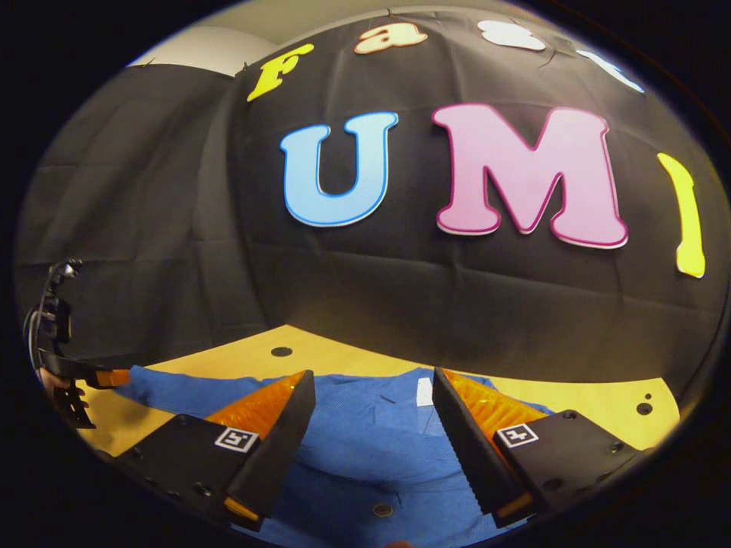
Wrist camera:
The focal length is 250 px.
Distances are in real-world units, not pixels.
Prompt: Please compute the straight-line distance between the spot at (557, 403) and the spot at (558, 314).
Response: About 18.8 centimetres apart.

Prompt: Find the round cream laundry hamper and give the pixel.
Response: I don't see a round cream laundry hamper.

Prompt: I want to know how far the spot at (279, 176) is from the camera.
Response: Its depth is about 57.7 centimetres.

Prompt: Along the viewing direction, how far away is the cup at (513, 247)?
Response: I can't spot any cup.

